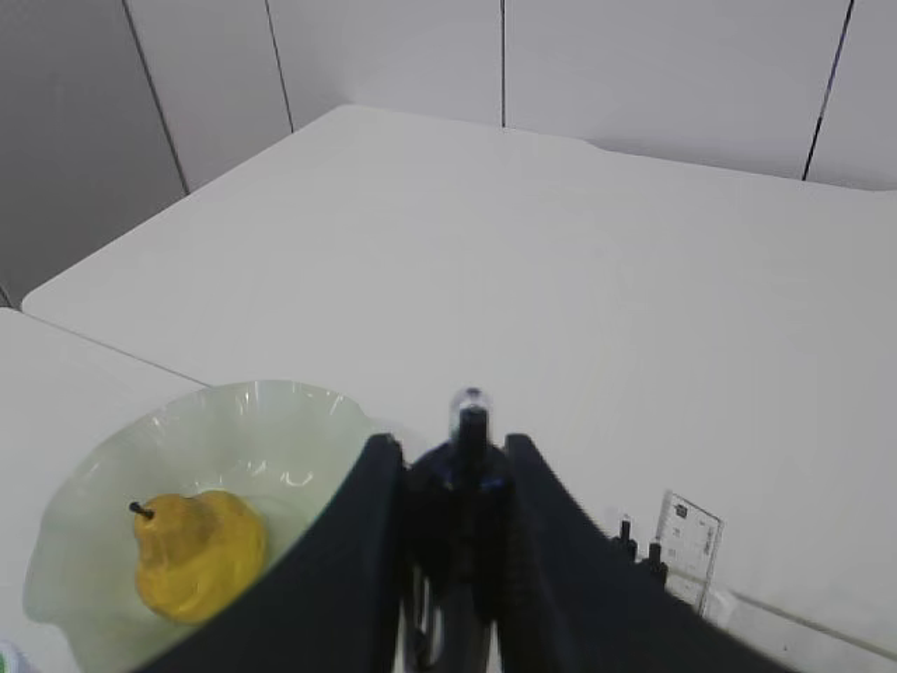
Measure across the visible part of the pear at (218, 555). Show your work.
Real size ~ 7.0 cm
Endpoints: (140, 562), (265, 551)
Size in the image = sqrt((265 - 140)**2 + (562 - 551)**2) = 125 px
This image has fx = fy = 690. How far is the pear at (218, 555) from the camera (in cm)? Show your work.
Depth = focal length * real size / size in the image = 690 * 7.0 / 125 = 38.6 cm
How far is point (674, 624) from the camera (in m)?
0.07
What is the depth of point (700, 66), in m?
0.86
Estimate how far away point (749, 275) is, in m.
0.68
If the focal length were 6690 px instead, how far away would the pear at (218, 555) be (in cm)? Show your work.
Depth = focal length * real size / size in the image = 6690 * 7.0 / 125 = 374.6 cm
